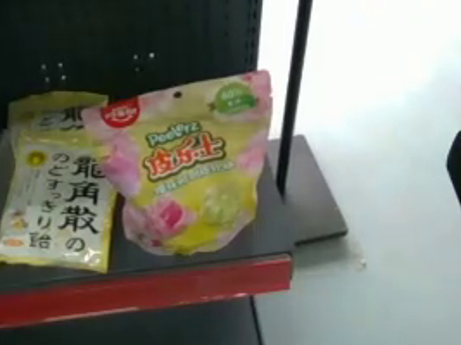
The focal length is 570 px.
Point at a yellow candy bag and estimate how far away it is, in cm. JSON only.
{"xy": [180, 137], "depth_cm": 53.3}
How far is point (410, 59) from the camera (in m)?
1.550
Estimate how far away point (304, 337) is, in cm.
112.7
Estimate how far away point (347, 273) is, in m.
1.205
